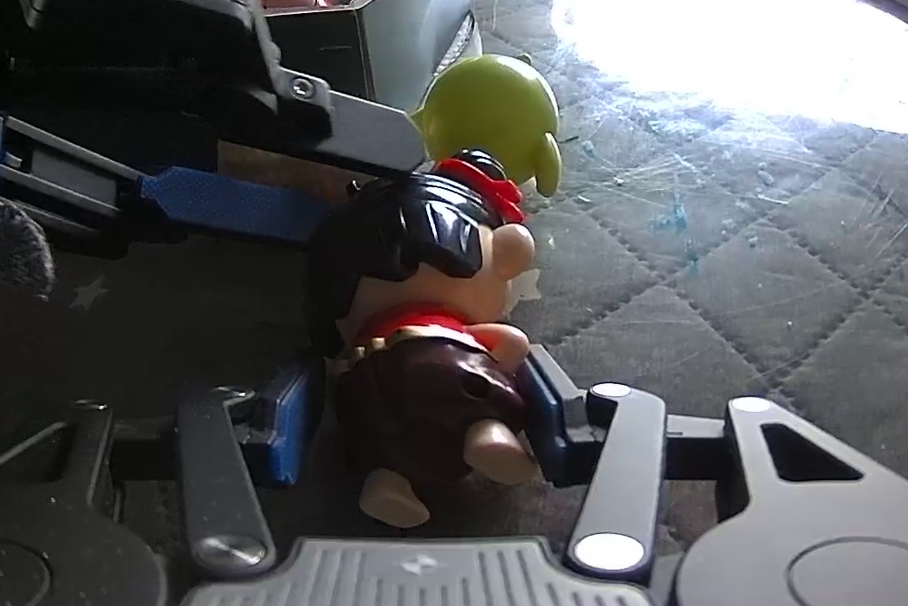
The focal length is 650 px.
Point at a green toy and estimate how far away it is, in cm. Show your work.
Pixel: (489, 102)
Endpoints: (427, 92), (555, 133)
Size in the image = sqrt((555 - 427)**2 + (133 - 92)**2) = 134 px
Actual size ~ 4.8 cm
Distance = focal length * actual size / size in the image = 650 * 4.8 / 134 = 23.3 cm
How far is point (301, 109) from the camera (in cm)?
13.7
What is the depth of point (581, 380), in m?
0.17
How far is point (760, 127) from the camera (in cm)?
26.0
